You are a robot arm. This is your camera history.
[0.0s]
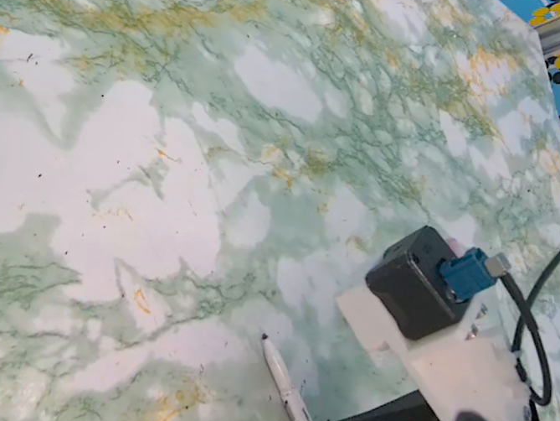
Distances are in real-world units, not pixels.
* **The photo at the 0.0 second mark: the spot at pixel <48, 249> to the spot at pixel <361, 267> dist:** 9 inches
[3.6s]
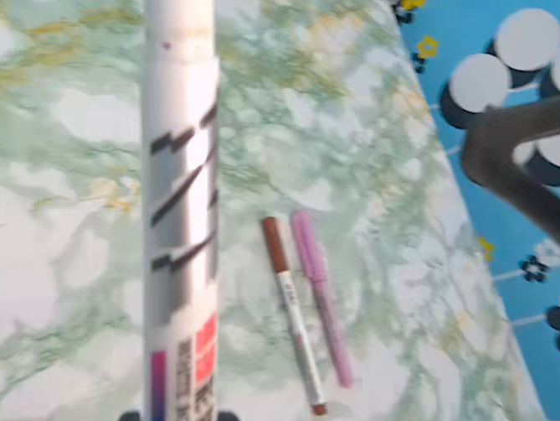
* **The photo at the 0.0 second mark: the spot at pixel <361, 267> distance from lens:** 16 inches
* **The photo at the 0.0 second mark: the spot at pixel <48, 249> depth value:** 9 inches
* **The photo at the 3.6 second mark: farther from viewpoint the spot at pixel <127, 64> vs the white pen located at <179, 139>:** the spot at pixel <127, 64>
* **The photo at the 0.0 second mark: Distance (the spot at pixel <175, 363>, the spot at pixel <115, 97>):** 5 inches
